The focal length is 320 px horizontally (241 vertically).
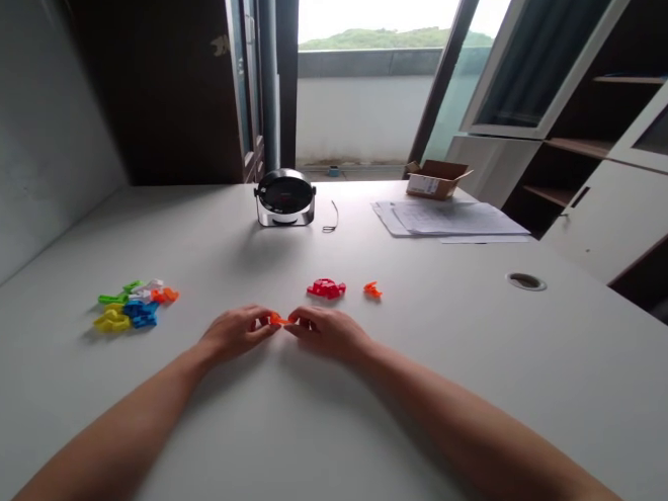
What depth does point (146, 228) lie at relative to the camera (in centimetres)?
77.3

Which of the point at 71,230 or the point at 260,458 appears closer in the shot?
the point at 260,458

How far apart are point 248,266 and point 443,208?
635 mm

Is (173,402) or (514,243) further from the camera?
(514,243)

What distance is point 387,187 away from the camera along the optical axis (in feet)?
3.753

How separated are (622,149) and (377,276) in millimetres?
1563

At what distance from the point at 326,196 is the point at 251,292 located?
22.84 inches

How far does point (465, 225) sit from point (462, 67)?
169.2cm

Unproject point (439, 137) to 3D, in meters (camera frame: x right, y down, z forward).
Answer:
(0.653, -0.971, 2.236)

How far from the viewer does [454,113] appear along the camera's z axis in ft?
6.865

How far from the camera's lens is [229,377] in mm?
412

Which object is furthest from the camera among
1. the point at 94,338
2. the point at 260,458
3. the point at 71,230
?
the point at 71,230

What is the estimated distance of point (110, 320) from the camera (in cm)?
47.5

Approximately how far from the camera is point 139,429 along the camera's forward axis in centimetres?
29.9

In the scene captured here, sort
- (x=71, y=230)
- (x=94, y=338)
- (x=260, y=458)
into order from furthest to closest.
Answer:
(x=71, y=230)
(x=94, y=338)
(x=260, y=458)

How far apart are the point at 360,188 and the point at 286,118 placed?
3.964 feet

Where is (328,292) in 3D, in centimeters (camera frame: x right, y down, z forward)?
(-1.3, 10.3, 59.1)

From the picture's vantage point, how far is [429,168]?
3.426 feet

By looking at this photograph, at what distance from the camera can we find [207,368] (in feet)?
1.308

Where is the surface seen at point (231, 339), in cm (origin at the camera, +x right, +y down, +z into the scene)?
(-14.6, 16.9, 42.6)

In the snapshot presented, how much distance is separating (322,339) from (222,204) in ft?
2.257

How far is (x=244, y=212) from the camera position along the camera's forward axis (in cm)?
89.8
